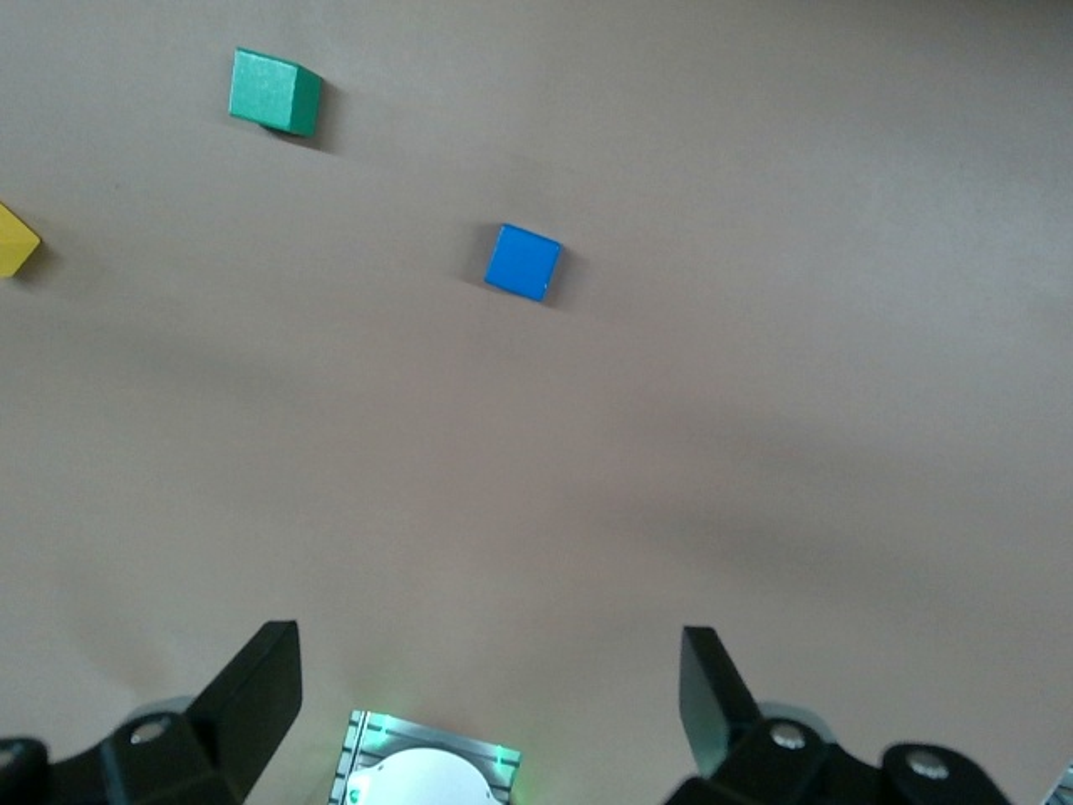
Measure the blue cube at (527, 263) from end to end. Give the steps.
Real span ≈ 5.0 cm
Edge pixels: (493, 252), (552, 272)
Apparent span = √((552 - 493)² + (272 - 252)²) = 62 px
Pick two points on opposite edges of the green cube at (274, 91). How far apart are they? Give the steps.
Real span ≈ 5.0 cm
Edge pixels: (265, 126), (283, 60)
Apparent span = √((283 - 265)² + (126 - 60)²) = 68 px
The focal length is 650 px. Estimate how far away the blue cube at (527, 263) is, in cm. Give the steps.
Distance = focal length · real span / apparent span = 650 · 5.0 / 62 = 52.4 cm
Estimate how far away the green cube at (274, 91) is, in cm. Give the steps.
Distance = focal length · real span / apparent span = 650 · 5.0 / 68 = 47.8 cm
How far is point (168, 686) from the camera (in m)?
0.719
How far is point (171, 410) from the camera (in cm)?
62.2
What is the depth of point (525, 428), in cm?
61.7
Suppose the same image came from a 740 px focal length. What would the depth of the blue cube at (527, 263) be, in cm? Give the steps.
Distance = focal length · real span / apparent span = 740 · 5.0 / 62 = 59.7 cm
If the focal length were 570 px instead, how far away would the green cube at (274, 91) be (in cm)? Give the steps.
Distance = focal length · real span / apparent span = 570 · 5.0 / 68 = 41.9 cm
